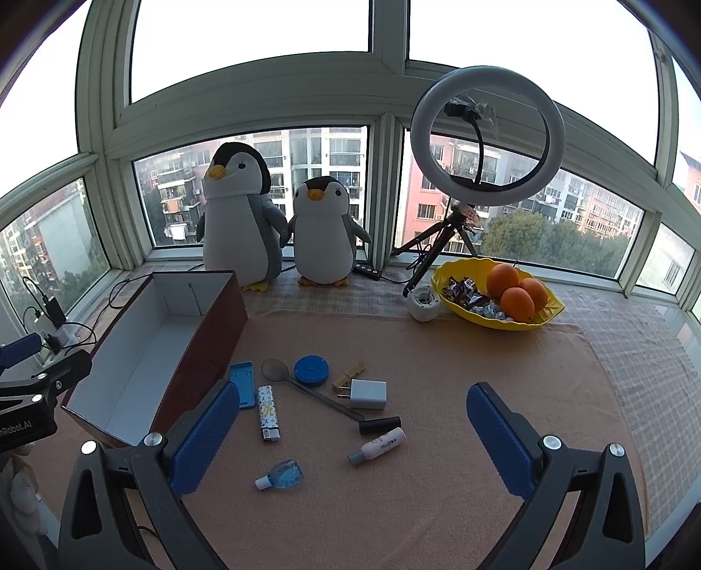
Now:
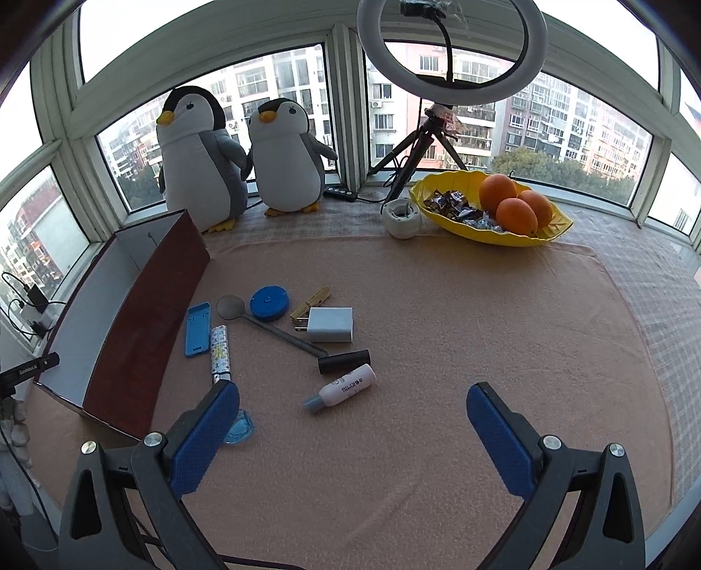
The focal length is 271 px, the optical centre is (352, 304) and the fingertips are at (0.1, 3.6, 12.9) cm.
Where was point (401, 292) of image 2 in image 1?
[422, 370]
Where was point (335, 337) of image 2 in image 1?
[371, 405]
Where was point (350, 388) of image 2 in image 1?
[387, 446]
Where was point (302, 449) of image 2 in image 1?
[345, 493]
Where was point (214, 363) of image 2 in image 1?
[263, 419]
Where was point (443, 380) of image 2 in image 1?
[455, 442]
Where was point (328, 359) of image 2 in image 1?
[367, 423]
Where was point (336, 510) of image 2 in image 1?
[373, 540]
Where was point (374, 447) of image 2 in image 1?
[403, 491]
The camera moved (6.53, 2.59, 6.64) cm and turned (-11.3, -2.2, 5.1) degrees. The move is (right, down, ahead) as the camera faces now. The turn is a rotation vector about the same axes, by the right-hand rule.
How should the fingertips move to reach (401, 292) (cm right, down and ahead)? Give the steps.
In image 1: (422, 370)
Lens distortion: too large to triangulate
Depth: about 33.5 cm
Right of the camera: about 6.2 cm
Down from the camera: about -1.4 cm
Offset = (right, down, depth) - fingertips = (6.2, -1.4, 33.5) - (0.1, 3.6, 12.9) = (6.1, -5.0, 20.6) cm
Between the fingers? no
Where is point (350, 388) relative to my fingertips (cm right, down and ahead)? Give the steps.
In image 1: (387, 446)
Lens distortion: too large to triangulate
Depth: about 24.3 cm
Right of the camera: about -0.2 cm
Down from the camera: about 7.8 cm
Offset = (right, down, depth) - fingertips = (-0.2, 7.8, 24.3) - (0.1, 3.6, 12.9) = (-0.3, 4.2, 11.4) cm
Between the fingers? no
